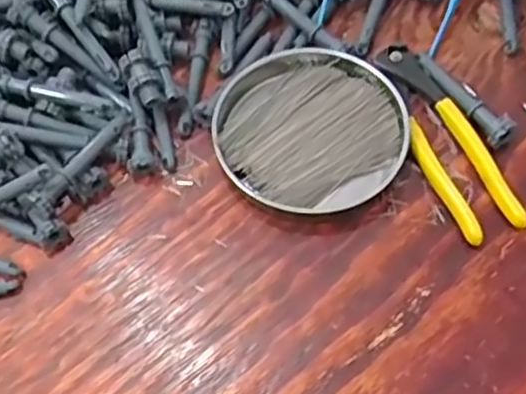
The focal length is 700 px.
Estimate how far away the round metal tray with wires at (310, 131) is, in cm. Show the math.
Edges: (211, 131), (410, 131)
True size ≈ 14.1 cm
Size in the image = 410 - 211 = 199 px
Distance from the camera = focal length × true size / size in the image = 700 × 14.1 / 199 = 49.6 cm
